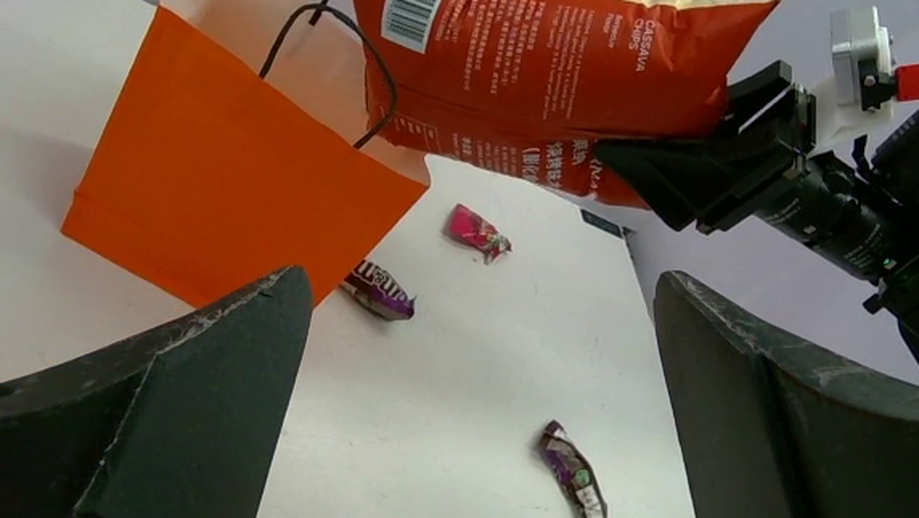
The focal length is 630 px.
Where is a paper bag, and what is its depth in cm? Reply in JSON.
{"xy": [225, 166], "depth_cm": 46.0}
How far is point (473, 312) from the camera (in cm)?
81.3
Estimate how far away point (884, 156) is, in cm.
38.3
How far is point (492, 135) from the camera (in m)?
0.406
